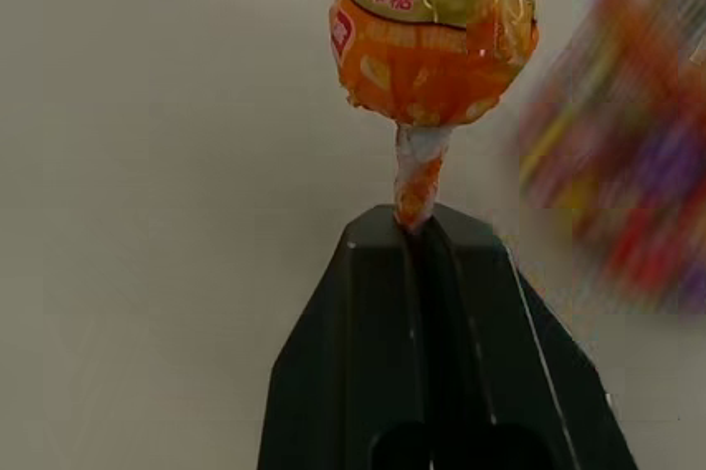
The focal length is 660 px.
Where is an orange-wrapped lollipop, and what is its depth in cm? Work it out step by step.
Location: (430, 27)
Edges: (331, 9), (488, 111)
Size in the image = √((488 - 331)² + (111 - 9)²) = 187 px
Physical size ≈ 2.5 cm
Distance = focal length · physical size / size in the image = 660 · 2.5 / 187 = 8.8 cm
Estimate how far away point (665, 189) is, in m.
0.222
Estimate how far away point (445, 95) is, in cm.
8.4
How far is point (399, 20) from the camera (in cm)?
8.3
